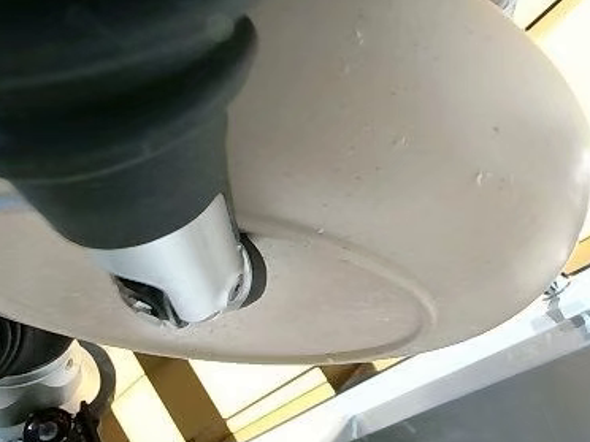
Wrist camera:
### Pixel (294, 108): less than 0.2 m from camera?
yes

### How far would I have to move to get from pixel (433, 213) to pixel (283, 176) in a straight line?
about 0.037 m

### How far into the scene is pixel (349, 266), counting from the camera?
about 0.151 m

